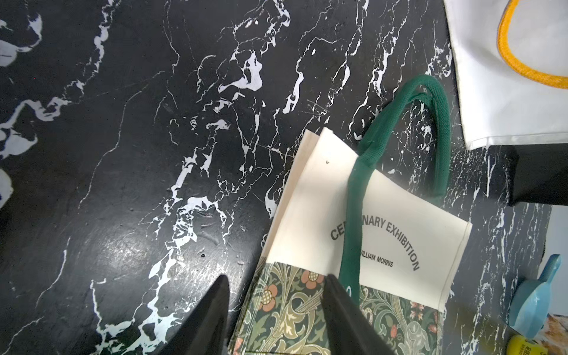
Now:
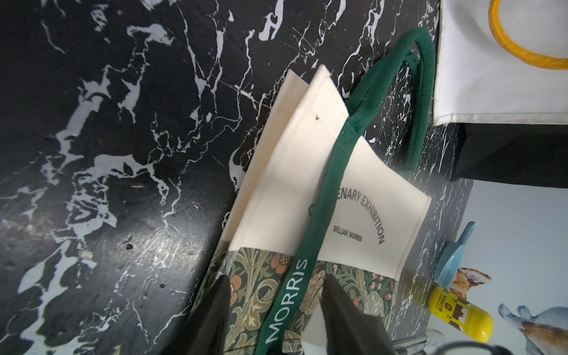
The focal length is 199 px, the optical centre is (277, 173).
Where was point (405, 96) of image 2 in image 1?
[423, 128]
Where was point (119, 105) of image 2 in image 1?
[201, 168]
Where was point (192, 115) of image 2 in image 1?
[240, 169]
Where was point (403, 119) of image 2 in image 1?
[425, 149]
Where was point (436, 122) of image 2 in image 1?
[469, 147]
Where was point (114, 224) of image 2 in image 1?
[195, 240]
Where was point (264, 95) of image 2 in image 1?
[288, 148]
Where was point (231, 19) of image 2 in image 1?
[263, 106]
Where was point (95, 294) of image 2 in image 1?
[184, 285]
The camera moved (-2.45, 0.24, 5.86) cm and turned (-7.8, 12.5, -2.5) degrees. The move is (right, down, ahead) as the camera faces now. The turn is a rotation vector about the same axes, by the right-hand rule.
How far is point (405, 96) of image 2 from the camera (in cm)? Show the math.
Match in image 1: (423, 128)
Lens distortion: small
Corrected for the turn = (423, 128) rotated by (7.8, -12.5, 2.5) degrees = (370, 111)
Parallax in x = 370 - 405 = -35 px
Pixels from centre = 370 - 277 = 93 px
Depth = (focal length * move right - pixels from centre * move ahead) / parallax = (199 * (-2.45) - 93 * 5.86) / (-35) = (-487.55 - 544.98) / (-35) = -1032.53 / (-35) = 29.5 cm
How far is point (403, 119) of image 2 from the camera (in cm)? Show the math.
Match in image 1: (425, 149)
Lens distortion: small
Corrected for the turn = (425, 149) rotated by (7.8, -12.5, 2.5) degrees = (370, 131)
Parallax in x = 370 - 403 = -33 px
Pixels from centre = 370 - 277 = 93 px
Depth = (focal length * move right - pixels from centre * move ahead) / parallax = (199 * (-2.45) - 93 * 5.86) / (-33) = (-487.55 - 544.98) / (-33) = -1032.53 / (-33) = 31.3 cm
